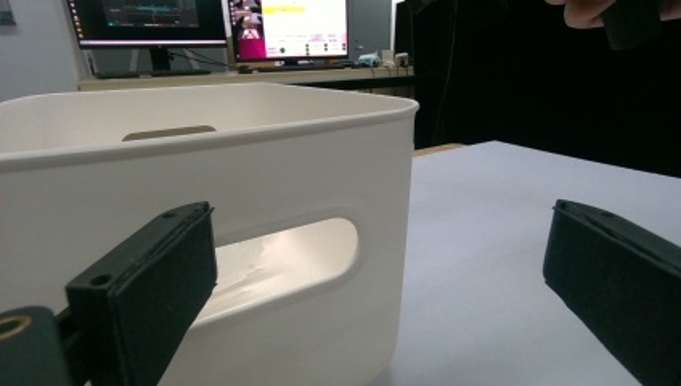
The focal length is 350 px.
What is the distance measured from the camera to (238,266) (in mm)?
296

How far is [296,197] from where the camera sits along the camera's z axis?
122 millimetres

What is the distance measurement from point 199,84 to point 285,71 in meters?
0.47

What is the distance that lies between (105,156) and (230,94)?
0.27 m

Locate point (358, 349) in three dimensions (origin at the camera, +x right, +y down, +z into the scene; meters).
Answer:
(0.009, 0.076, 0.168)

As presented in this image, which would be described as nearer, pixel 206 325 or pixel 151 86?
pixel 206 325

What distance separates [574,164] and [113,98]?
0.62 m

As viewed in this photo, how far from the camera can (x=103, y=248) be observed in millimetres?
95

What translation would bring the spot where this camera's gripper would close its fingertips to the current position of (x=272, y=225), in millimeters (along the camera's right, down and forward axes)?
(-33, 4, 7)

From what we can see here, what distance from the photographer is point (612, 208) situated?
397mm

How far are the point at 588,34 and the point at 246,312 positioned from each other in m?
1.34

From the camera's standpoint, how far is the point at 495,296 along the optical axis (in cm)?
25.8

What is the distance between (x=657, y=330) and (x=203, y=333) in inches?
4.79

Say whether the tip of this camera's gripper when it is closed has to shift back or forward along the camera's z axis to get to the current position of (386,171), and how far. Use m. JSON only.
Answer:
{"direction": "forward", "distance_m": 0.029}

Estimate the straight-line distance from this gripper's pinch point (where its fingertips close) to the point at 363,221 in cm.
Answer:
3.0

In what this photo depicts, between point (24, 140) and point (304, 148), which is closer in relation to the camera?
point (304, 148)

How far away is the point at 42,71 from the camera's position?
112.2 cm

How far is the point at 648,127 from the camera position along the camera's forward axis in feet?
3.11

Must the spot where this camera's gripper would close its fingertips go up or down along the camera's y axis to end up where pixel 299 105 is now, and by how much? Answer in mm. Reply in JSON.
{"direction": "up", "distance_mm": 76}

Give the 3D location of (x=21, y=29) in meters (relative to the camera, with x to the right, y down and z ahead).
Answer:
(-1.027, -0.524, 1.116)

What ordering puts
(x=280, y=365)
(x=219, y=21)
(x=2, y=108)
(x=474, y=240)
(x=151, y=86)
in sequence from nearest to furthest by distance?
(x=280, y=365) < (x=2, y=108) < (x=474, y=240) < (x=151, y=86) < (x=219, y=21)

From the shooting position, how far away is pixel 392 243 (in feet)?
0.53

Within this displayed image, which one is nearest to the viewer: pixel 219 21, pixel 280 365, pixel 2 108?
pixel 280 365

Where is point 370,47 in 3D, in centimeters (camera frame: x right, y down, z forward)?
(25.4, -127.0, 303.6)

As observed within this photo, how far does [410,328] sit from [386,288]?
0.08 meters

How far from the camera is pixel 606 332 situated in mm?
75

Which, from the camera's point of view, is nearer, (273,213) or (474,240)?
(273,213)
